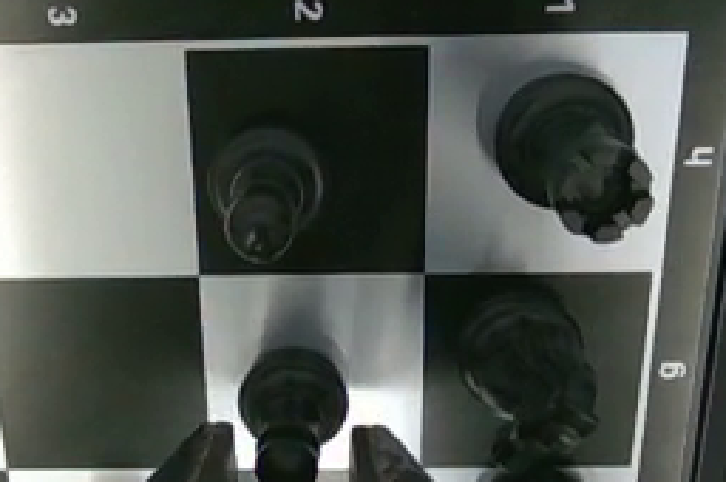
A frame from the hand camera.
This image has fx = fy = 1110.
**I need the width of the black pawn. Measure in centimetres.**
1.4

